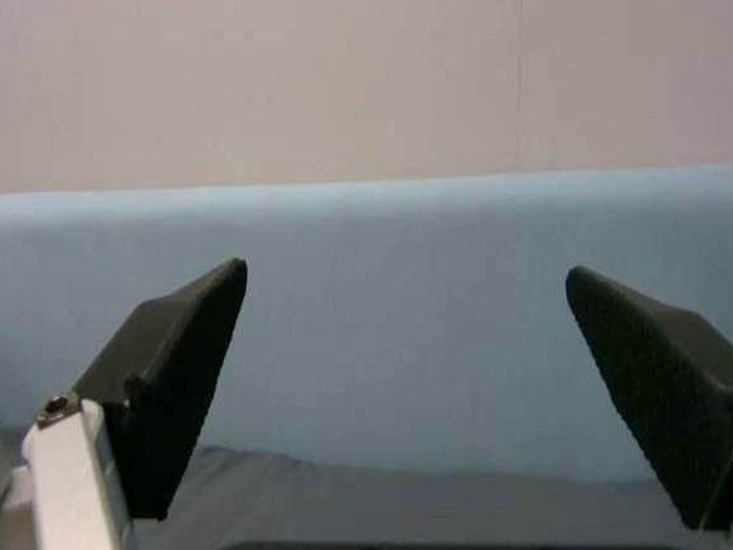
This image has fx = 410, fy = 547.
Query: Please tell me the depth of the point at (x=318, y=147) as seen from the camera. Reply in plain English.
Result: Maybe 0.774 m.
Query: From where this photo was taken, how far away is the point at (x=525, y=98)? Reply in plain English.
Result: About 0.706 m.
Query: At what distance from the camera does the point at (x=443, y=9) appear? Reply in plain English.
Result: It's 0.696 m away.
